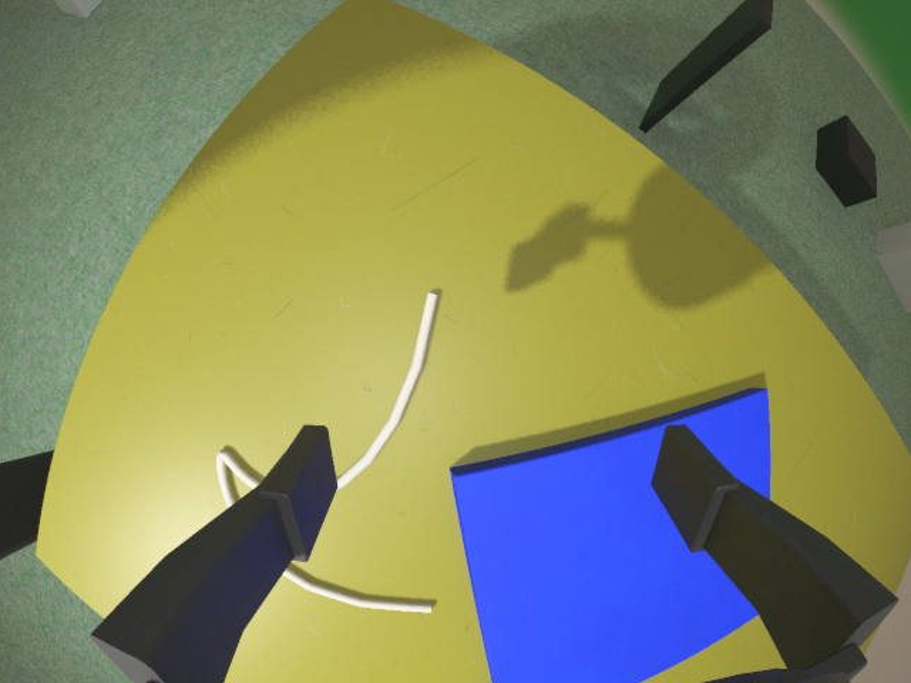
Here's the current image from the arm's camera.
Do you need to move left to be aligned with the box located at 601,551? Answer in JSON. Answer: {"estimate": false}
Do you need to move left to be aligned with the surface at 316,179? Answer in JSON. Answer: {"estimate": true}
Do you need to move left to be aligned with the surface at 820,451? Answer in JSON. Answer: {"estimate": false}
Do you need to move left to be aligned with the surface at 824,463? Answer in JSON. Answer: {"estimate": false}
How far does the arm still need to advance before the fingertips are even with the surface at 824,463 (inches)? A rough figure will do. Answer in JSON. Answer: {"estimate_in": 6}
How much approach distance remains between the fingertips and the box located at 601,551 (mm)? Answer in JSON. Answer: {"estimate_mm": 78}
